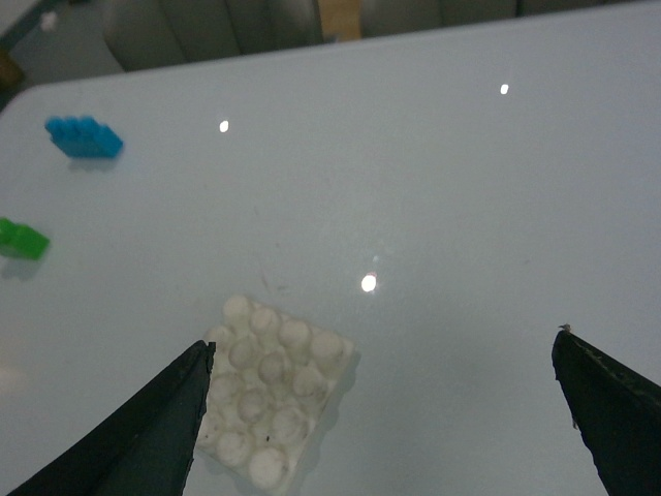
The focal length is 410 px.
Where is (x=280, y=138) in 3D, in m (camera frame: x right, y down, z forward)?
(-0.067, -0.150, 0.541)

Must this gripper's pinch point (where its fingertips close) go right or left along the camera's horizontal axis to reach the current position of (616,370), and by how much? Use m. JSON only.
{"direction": "right", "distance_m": 0.049}

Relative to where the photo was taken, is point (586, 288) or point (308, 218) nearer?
point (586, 288)

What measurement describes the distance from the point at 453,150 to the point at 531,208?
0.109 meters

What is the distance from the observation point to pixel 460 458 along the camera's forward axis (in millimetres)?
295

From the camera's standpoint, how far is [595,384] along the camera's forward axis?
0.275ft

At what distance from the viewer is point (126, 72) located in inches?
33.75

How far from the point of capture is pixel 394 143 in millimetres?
480

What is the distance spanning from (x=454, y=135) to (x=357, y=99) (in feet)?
0.486

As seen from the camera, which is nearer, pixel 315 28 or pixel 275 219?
pixel 275 219

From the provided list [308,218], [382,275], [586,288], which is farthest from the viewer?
[308,218]

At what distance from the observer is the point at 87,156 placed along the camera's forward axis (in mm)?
636

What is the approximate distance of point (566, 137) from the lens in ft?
1.370

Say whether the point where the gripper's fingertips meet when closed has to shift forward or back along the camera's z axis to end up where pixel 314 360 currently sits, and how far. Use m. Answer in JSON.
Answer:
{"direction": "forward", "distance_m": 0.231}

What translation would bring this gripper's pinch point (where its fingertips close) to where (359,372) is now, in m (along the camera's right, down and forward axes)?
(0.016, 0.078, 0.246)

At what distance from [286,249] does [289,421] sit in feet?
0.615

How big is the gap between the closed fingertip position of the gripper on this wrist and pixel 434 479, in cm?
24.7

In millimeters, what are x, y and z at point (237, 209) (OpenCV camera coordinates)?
(-113, -53, 495)

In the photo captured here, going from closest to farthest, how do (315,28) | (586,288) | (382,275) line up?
(586,288) < (382,275) < (315,28)

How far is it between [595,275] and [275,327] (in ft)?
0.890

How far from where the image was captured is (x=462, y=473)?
11.40 inches

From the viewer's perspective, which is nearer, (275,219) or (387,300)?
(387,300)

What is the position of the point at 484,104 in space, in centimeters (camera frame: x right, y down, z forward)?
(17.7, -17.1, 47.3)

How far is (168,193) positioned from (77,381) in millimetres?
250

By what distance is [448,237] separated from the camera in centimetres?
39.4

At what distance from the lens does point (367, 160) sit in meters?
0.477

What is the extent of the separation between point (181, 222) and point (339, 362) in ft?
0.965
